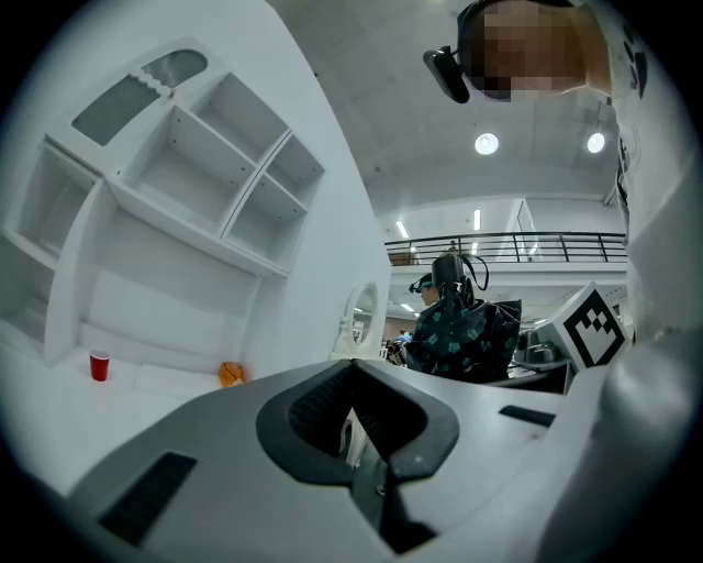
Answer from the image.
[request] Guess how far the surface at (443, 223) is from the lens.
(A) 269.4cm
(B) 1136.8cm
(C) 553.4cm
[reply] (C) 553.4cm
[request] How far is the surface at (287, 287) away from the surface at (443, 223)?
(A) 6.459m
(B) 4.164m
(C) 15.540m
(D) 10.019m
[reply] (A) 6.459m
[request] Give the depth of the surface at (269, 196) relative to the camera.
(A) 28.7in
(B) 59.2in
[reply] (A) 28.7in
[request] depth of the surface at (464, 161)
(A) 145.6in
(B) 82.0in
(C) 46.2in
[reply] (A) 145.6in
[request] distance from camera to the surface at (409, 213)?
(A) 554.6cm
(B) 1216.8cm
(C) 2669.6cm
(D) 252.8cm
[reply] (A) 554.6cm
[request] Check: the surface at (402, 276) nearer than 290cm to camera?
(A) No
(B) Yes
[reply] (A) No
